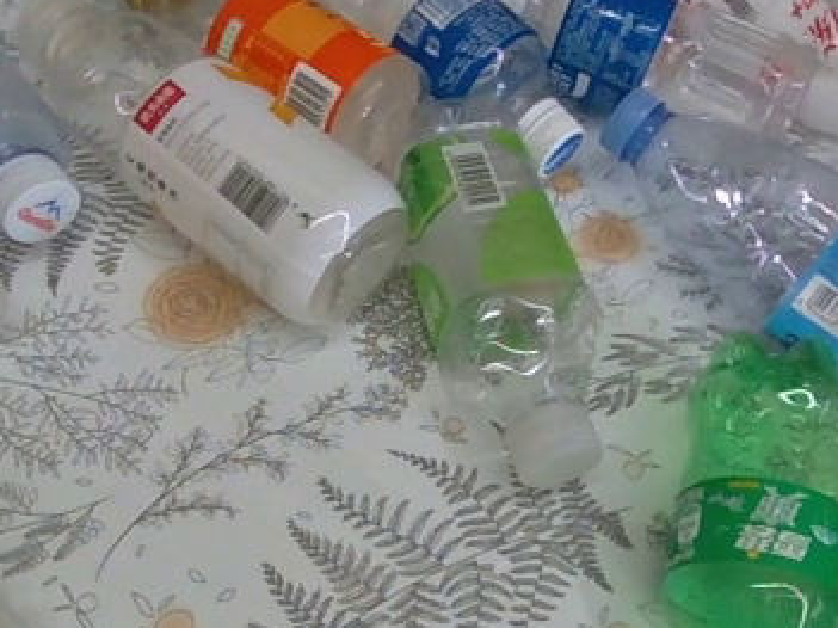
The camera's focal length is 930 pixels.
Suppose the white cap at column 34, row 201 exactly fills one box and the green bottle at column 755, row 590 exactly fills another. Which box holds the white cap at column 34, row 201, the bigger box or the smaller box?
the smaller box
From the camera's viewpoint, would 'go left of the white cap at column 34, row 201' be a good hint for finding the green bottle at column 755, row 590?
no
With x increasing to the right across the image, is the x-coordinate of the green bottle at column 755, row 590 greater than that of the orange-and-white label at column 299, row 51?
yes
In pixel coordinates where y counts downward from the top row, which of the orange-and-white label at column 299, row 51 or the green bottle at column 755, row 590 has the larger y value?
the green bottle
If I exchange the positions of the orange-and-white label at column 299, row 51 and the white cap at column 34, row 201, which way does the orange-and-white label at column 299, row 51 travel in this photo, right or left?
left
